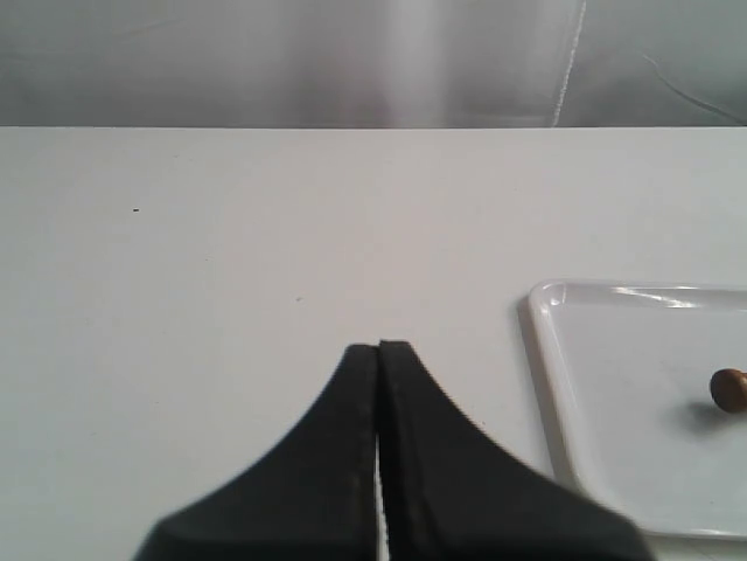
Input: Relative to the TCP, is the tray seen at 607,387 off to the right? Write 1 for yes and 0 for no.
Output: 1
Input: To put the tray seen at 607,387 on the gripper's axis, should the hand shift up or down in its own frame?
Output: down
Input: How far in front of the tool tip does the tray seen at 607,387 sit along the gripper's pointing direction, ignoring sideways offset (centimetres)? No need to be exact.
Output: 20
